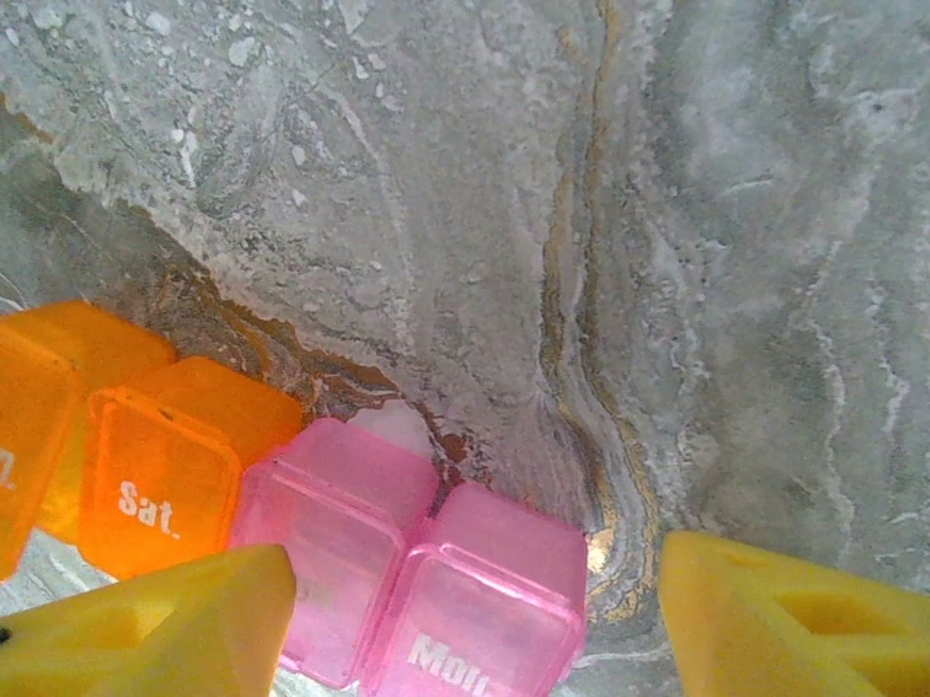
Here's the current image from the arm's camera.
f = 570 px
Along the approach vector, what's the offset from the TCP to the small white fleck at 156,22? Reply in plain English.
The small white fleck at 156,22 lies ahead of the gripper tips, along the gripper axis, by 38 mm.
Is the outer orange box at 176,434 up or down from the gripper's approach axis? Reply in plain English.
To aim directly at the outer orange box at 176,434, the end effector must shift, in its own frame, up.
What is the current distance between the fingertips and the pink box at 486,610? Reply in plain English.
Straight-line range from the fingertips to the pink box at 486,610: 10 mm.
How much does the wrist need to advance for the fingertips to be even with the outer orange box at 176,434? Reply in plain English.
Measured along the approach axis, the fingertips are short of the outer orange box at 176,434 by 5 mm.
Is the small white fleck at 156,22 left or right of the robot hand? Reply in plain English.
To line up with the small white fleck at 156,22, the gripper must shift left.
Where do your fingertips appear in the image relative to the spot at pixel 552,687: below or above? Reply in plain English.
In the image, the fingertips are above the spot at pixel 552,687.
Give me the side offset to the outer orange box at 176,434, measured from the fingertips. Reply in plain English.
The lateral shift required before the jaws line up with the outer orange box at 176,434 is 47 mm to the left.
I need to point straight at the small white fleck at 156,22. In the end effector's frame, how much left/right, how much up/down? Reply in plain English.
The alignment correction needed for the small white fleck at 156,22 in the end effector's frame is 52 mm to the left and 81 mm up.
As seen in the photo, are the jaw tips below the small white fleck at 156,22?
Yes.
